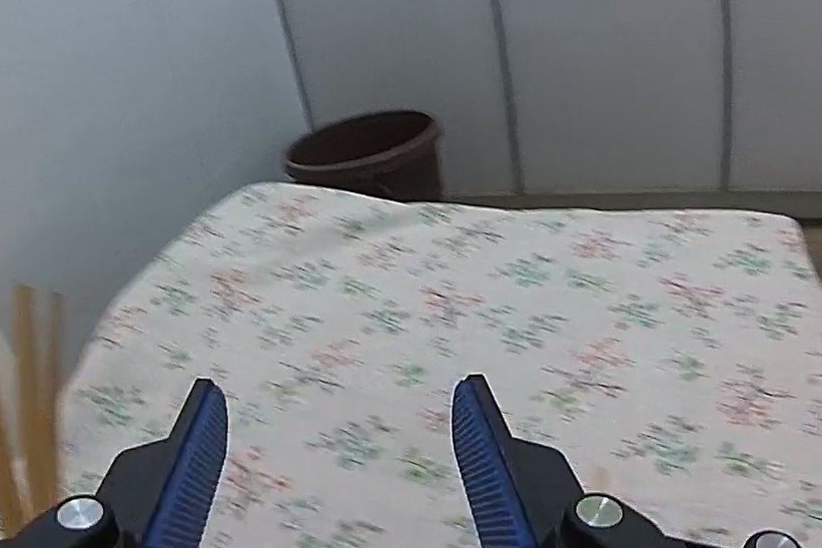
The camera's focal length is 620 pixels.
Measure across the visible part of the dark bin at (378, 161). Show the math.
Actual size: about 25.0 cm
Edge pixels: (285, 156), (438, 156)
Size in the image = 438 - 285 = 153 px
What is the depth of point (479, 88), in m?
1.063
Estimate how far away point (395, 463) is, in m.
0.375
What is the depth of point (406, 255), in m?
0.577
